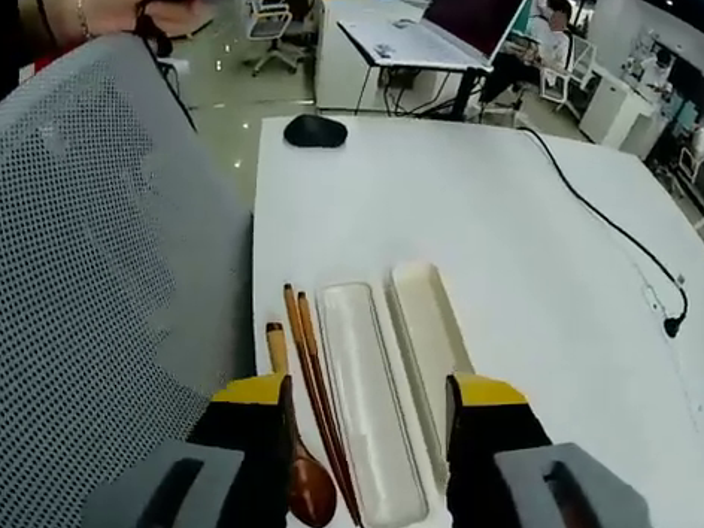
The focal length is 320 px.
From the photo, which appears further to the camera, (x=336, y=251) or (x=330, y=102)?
(x=330, y=102)

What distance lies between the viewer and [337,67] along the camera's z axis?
70.52 inches

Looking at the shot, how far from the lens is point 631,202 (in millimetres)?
535

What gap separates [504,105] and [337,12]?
73.95 inches

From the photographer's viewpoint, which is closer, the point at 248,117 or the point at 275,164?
the point at 275,164

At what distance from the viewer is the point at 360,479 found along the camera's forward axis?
21.5 centimetres

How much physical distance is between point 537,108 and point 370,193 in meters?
3.63

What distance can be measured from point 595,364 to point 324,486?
1.095ft

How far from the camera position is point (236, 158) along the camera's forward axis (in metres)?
1.69

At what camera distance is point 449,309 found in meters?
0.30

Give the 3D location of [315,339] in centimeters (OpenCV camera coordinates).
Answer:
(-3.4, 7.0, 28.6)

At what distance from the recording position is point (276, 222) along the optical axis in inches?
14.39

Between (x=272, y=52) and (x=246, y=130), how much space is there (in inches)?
47.60

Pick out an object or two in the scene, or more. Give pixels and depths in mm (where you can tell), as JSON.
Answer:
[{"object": "spoon", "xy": [303, 463]}, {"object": "table", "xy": [540, 261], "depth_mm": 378}]

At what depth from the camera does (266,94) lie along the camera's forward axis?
2170 millimetres

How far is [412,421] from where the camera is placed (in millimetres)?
249

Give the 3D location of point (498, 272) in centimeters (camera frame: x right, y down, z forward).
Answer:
(18.0, 1.2, 35.9)

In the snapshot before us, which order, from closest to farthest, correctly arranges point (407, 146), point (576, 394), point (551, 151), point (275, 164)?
1. point (576, 394)
2. point (275, 164)
3. point (407, 146)
4. point (551, 151)
